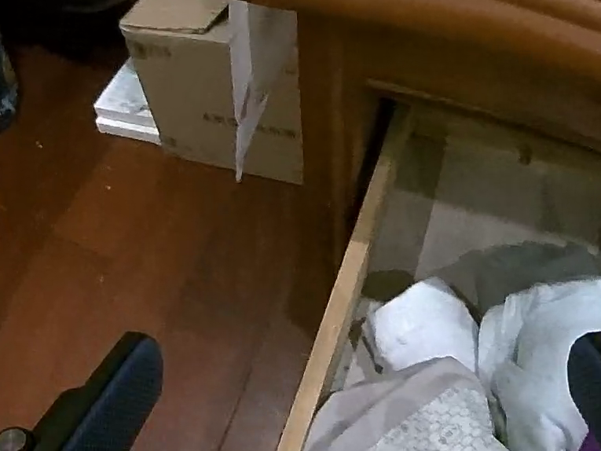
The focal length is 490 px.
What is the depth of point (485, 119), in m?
0.209
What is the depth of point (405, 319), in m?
0.248
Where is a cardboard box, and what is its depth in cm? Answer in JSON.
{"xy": [177, 32], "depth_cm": 47.0}
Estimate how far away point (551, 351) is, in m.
0.194
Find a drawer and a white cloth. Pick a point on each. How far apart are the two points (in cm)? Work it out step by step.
Drawer: at (456, 185), depth ≈ 34.8 cm
White cloth: at (426, 323), depth ≈ 24.7 cm
Offset across the image ≈ 8.2 cm
Depth offset = 34.8 - 24.7 = 10.1 cm
Straight-line distance = √(offset across the image² + depth offset²) = √(8.2² + 10.1²) = 13.0 cm
